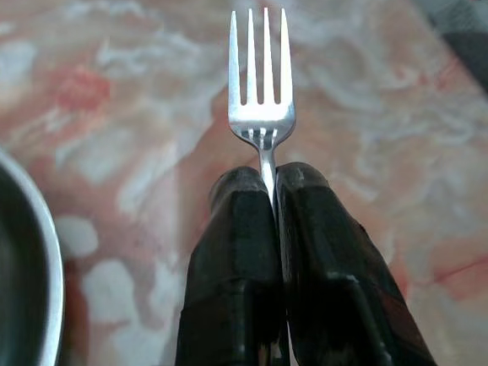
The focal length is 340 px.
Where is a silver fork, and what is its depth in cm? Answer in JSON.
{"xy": [265, 124], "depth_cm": 11.6}
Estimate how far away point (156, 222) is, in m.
0.170
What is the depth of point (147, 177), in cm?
18.5
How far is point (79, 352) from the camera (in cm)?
13.3
